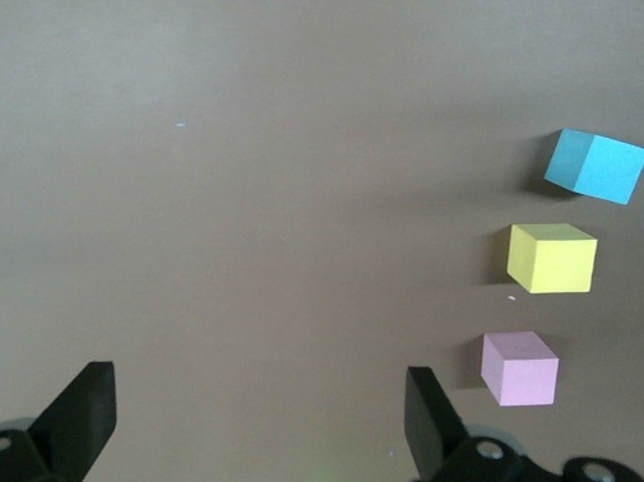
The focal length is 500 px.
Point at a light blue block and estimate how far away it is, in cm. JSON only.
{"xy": [596, 166], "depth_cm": 48.4}
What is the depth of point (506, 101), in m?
0.53
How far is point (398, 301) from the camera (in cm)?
58.8
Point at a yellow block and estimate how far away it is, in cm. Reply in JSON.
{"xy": [550, 255], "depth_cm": 50.8}
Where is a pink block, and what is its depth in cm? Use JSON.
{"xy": [519, 365], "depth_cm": 54.5}
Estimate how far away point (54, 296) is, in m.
0.59
